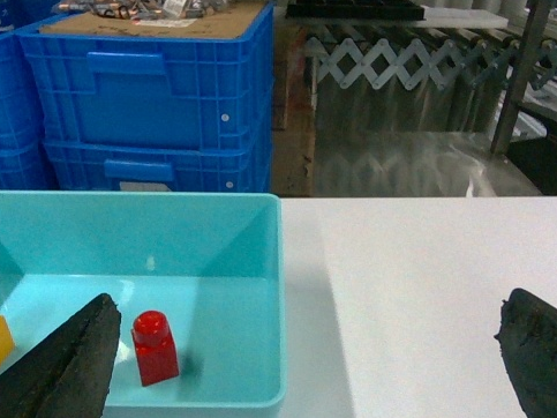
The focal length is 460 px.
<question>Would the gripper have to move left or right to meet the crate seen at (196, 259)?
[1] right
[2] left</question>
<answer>2</answer>
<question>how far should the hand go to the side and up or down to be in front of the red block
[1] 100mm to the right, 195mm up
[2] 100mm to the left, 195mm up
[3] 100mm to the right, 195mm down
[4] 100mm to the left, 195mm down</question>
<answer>4</answer>
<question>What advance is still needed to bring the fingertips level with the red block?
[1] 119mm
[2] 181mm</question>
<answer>2</answer>
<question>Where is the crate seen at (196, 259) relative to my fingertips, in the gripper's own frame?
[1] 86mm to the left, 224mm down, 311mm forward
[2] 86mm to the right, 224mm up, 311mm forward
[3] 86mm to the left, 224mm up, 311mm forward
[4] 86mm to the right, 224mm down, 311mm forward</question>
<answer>1</answer>
